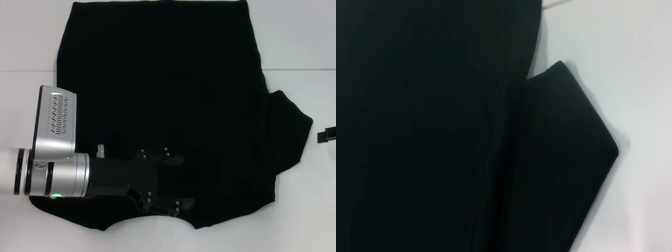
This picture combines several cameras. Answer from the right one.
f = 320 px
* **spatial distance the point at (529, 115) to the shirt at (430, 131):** 123 millimeters.
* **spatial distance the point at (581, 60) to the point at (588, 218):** 146 millimeters.
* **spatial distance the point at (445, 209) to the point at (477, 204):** 37 millimeters.
